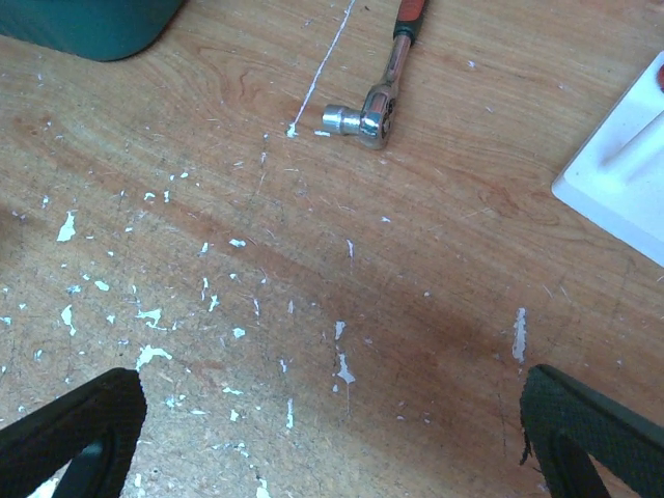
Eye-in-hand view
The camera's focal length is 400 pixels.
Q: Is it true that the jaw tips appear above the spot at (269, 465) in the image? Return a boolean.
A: True
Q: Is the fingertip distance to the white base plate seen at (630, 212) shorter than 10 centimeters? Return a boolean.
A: False
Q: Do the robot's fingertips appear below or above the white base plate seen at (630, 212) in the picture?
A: Below
